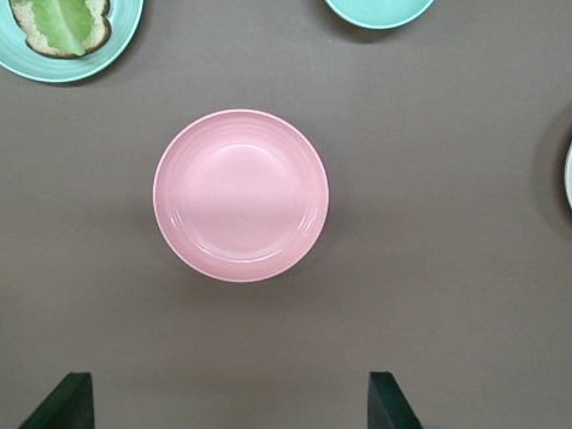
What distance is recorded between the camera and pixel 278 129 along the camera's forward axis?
1.721ft

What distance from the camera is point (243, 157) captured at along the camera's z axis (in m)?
0.536

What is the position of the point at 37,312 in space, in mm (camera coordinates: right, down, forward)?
(-309, 122, 565)

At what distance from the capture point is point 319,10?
51.4 cm

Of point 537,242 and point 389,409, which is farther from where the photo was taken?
point 537,242

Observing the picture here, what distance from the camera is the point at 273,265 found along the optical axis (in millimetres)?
548

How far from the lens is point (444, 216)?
570 millimetres

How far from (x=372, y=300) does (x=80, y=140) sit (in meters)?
0.400

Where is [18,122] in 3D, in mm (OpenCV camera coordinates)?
(-308, -106, 518)

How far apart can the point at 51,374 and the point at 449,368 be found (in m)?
0.511

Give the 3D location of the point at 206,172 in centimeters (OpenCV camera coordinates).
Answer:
(-9.2, -4.8, 53.7)

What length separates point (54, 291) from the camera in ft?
1.840

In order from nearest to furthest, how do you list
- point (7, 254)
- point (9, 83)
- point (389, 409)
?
point (389, 409) < point (9, 83) < point (7, 254)

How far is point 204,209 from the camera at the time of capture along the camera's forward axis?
0.544 m

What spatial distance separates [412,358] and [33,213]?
19.77 inches

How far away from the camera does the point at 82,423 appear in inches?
5.53

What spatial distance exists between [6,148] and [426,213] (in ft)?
1.645

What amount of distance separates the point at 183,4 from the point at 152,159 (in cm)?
17.7

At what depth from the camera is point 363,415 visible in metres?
0.617

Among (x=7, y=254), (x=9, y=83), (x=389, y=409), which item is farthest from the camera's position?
(x=7, y=254)

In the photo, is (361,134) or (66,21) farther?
(361,134)

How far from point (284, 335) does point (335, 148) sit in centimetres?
24.0
